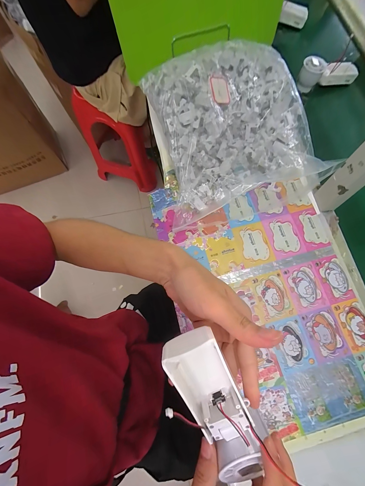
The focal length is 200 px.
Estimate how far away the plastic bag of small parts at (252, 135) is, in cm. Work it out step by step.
Opposite edges: (175, 208), (340, 160)
True size ≈ 36.0 cm
Apparent size = sqrt((340 - 175)^2 + (208 - 160)^2) = 172 px
Distance = focal length * true size / apparent size = 200 * 36.0 / 172 = 41.9 cm
